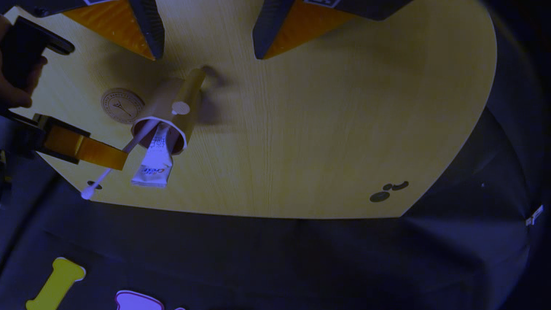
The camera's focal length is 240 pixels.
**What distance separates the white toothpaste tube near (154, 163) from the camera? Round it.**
I'd say 0.26 m.

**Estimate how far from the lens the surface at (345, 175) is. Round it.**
Estimated at 0.49 m.

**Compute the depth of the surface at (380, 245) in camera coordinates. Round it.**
Depth: 0.57 m.

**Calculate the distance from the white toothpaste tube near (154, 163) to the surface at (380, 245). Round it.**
Close to 0.62 m.

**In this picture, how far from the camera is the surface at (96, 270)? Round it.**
0.44 m.

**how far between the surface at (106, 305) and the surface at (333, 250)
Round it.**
roughly 0.63 m

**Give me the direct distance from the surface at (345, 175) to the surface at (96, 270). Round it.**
They're about 0.72 m apart.

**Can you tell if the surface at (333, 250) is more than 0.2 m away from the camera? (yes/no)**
yes

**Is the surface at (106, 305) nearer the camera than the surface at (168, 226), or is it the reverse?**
The nearer one is the surface at (106, 305).

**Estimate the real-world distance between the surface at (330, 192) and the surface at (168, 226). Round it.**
Estimated: 0.46 m.

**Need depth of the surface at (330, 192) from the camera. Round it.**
The camera is 0.55 m from the surface at (330, 192).

